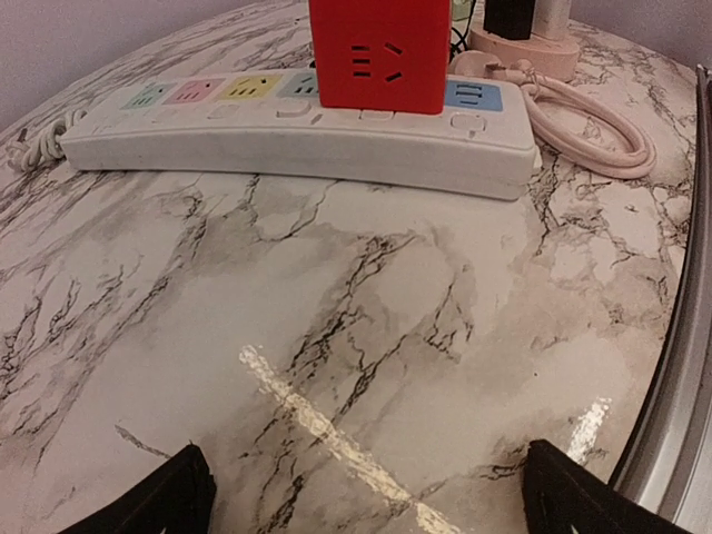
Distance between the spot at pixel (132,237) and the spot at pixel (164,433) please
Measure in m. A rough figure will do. They're about 0.11 m apart.
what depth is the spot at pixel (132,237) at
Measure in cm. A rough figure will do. The depth is 17 cm.
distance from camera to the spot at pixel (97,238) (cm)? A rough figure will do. Close to 17 cm.
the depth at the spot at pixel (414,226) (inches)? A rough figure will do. About 6 in.
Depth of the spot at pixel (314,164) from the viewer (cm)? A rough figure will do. Roughly 17 cm from the viewpoint.
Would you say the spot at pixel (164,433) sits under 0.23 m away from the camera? Yes.
